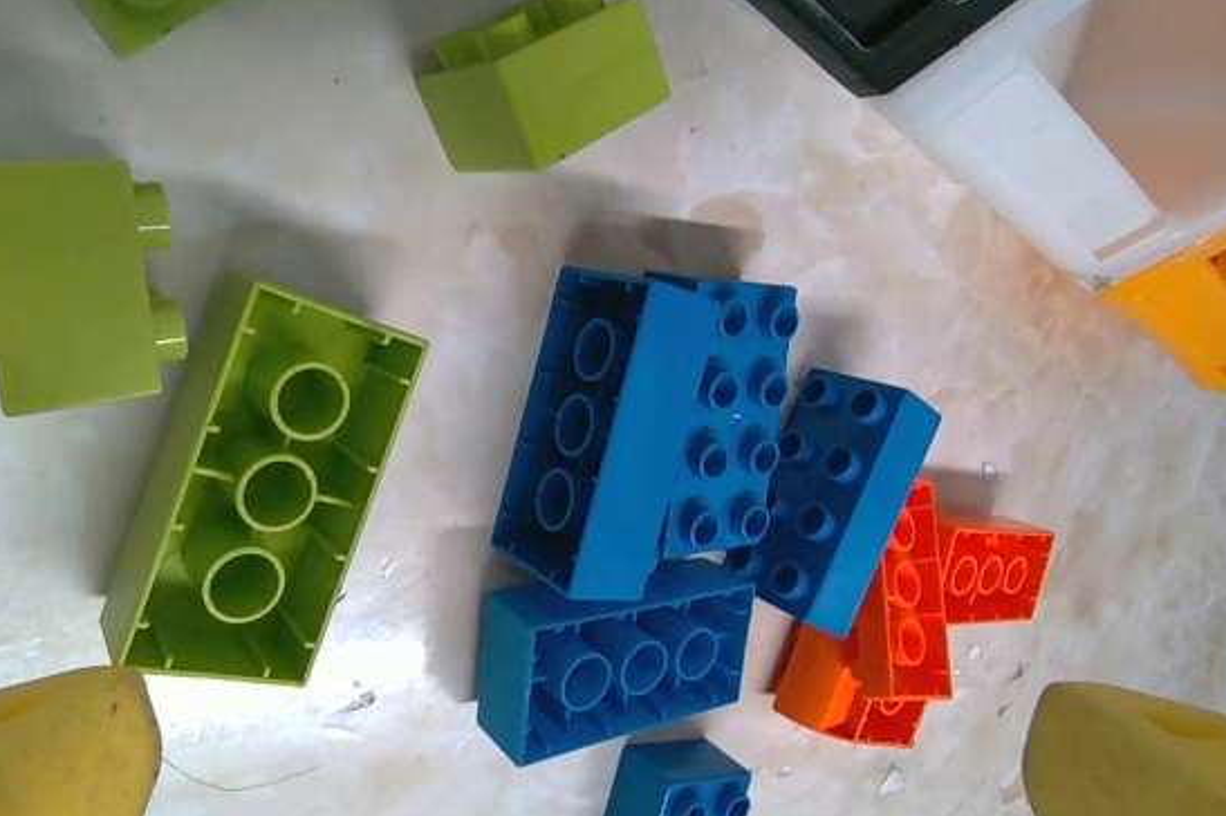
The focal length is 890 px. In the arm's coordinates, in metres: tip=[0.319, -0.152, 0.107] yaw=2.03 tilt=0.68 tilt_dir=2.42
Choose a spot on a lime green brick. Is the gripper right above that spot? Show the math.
Lime green brick: at (79, 328)
Spot straight below the gripper: (337, 523)
Offset right in the picture ≈ -0.037 m
Offset up in the picture ≈ 0.037 m
Picture right, in the arm's axes = (cos(yaw), sin(yaw)) = (cos(2.03), sin(2.03)) = (-0.443, 0.896)
Picture up, in the arm's axes = (-sin(yaw), cos(yaw)) = (-0.896, -0.443)
Move = offset right × picture right + offset up × picture up = -0.037 × (-0.443, 0.896) + 0.037 × (-0.896, -0.443) = (-0.017, -0.050) m
Target = tip + move = (0.319, -0.152) + (-0.017, -0.050) = (0.302, -0.202) m
Distance to move = √((-0.017)² + (-0.050)²) = 0.053 m
Lined up (within 0.02 m)? 0.053 ≥ 0.02, so no
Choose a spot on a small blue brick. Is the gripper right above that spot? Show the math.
Small blue brick: at (677, 805)
Spot straight below the gripper: (337, 523)
Offset right in the picture ≈ 0.083 m
Offset up in the picture ≈ -0.092 m
Picture right, in the arm's axes = (cos(yaw), sin(yaw)) = (cos(2.03), sin(2.03)) = (-0.443, 0.896)
Picture up, in the arm's axes = (-sin(yaw), cos(yaw)) = (-0.896, -0.443)
Move = offset right × picture right + offset up × picture up = 0.083 × (-0.443, 0.896) + (-0.092) × (-0.896, -0.443) = (0.046, 0.115) m
Target = tip + move = (0.319, -0.152) + (0.046, 0.115) = (0.365, -0.037) m
Distance to move = √(0.046² + 0.115²) = 0.124 m
Lined up (within 0.02 m)? 0.124 ≥ 0.02, so no
